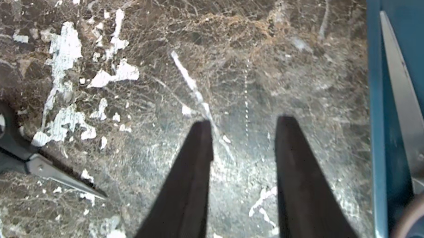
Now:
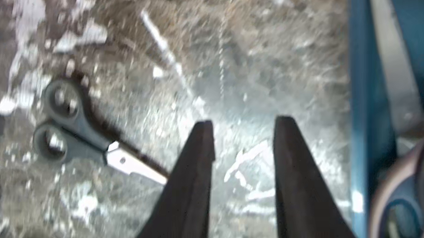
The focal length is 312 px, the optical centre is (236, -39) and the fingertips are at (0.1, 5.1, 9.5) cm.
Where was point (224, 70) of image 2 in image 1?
[248, 109]
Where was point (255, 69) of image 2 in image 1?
[278, 109]
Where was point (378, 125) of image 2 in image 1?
[394, 165]
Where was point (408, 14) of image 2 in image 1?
[418, 62]
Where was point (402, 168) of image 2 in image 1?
[418, 206]
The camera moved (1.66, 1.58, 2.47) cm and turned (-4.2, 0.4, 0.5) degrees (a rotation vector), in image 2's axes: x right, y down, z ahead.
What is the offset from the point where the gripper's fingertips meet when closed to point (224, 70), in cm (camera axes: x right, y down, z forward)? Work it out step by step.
Match in image 1: (248, 109)
Lens distortion: small
With the camera's turn undone = (248, 109) rotated by (4.2, -0.4, -0.5) degrees = (247, 82)
Shift in x = 247 - 224 = 23 px
Pixels from centre = 247 - 236 = 11 px
Depth = (focal length × move right - pixels from centre × move ahead) / shift = (312 × 1.66 - 11 × 2.47) / 23 = (517.92 - 27.17) / 23 = 490.75 / 23 = 21.3 cm
Right of the camera ≈ -0.8 cm
Down from the camera ≈ 6.9 cm
From the fingertips = (right, down, depth) - fingertips = (-0.8, 6.9, 21.3) - (0.1, 5.1, 9.5) = (-0.9, 1.8, 11.8) cm
Between the fingers? no
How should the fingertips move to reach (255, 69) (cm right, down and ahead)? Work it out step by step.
Match in image 1: (278, 109)
Lens distortion: small
With the camera's turn undone = (278, 109) rotated by (4.2, -0.4, -0.5) degrees = (276, 81)
Shift in x = 276 - 255 = 21 px
Pixels from centre = 276 - 236 = 40 px
Depth = (focal length × move right - pixels from centre × move ahead) / shift = (312 × 1.66 - 40 × 2.47) / 21 = (517.92 - 98.8) / 21 = 419.12 / 21 = 20.0 cm
Right of the camera ≈ 1.2 cm
Down from the camera ≈ 6.4 cm
From the fingertips = (right, down, depth) - fingertips = (1.2, 6.4, 20.0) - (0.1, 5.1, 9.5) = (1.1, 1.3, 10.5) cm
Between the fingers? no
